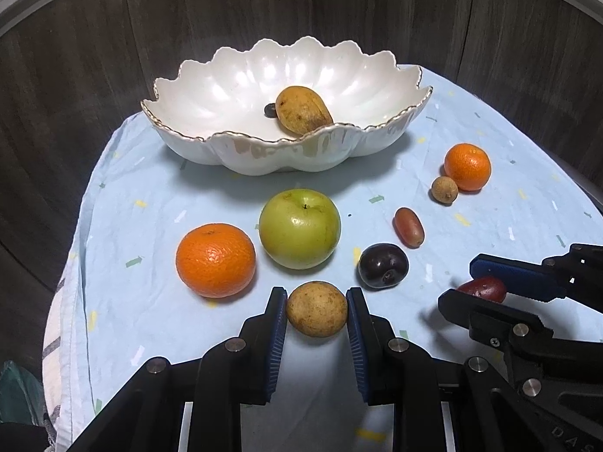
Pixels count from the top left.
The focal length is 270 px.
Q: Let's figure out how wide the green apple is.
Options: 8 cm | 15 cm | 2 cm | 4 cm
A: 4 cm
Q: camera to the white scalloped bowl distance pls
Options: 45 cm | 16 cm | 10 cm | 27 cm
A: 27 cm
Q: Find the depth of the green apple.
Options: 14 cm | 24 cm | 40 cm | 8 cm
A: 14 cm
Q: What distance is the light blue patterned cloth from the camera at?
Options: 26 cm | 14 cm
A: 14 cm
